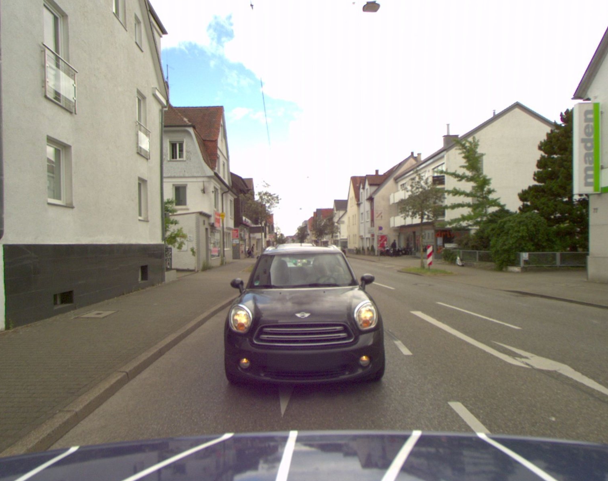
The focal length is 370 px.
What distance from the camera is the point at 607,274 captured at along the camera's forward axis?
12.6 m

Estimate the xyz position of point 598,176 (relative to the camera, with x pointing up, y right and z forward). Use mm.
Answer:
(2142, 9969, 12769)

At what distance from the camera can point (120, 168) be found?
34.9ft

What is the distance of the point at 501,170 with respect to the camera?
101 feet

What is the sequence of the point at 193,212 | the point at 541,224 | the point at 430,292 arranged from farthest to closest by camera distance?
the point at 193,212, the point at 541,224, the point at 430,292

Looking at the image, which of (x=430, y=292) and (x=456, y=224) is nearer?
(x=430, y=292)

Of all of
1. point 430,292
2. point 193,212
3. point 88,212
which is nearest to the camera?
point 88,212

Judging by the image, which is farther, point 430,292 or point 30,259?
point 430,292

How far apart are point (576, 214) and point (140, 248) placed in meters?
18.7

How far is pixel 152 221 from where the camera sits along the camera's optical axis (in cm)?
1312

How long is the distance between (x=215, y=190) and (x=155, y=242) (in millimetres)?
12536

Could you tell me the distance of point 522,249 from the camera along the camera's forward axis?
1774cm

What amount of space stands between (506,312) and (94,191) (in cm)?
1060

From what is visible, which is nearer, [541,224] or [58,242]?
[58,242]

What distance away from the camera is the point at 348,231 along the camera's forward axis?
62855 mm

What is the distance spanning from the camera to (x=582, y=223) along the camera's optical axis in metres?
17.7

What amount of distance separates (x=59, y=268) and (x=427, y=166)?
33.8 metres

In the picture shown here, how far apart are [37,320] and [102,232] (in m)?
3.16

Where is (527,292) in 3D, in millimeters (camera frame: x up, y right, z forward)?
(-1719, 7395, 12297)

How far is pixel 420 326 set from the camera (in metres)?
7.29

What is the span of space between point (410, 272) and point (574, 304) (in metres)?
10.1

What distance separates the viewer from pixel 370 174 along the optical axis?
49.1 metres

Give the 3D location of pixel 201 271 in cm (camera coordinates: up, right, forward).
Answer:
(-179, -600, 2088)
